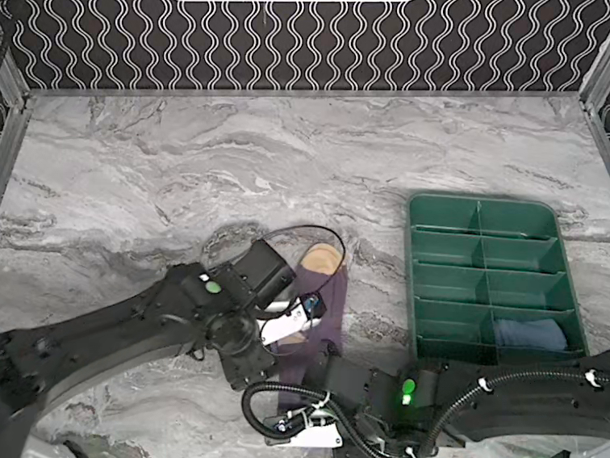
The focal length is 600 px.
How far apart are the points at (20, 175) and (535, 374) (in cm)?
91.6
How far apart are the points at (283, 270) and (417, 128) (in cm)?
59.3
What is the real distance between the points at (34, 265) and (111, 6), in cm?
48.1
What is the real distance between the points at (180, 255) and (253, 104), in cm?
37.0
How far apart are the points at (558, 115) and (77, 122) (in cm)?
95.2
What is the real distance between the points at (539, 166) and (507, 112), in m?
0.139
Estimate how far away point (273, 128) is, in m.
1.175
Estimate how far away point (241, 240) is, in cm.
101.9
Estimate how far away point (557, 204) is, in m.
1.060
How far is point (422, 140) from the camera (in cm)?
115.9
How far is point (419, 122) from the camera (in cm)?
118.7
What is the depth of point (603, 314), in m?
0.935
